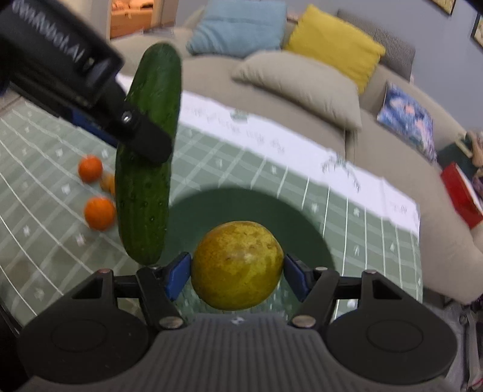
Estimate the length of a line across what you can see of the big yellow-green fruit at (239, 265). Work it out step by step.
True size ~ 5.3 cm
Endpoints: (191, 265), (282, 265)
Apparent size = 282 - 191 = 91 px
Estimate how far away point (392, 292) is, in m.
0.065
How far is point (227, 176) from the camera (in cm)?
39.1
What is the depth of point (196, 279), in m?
0.122
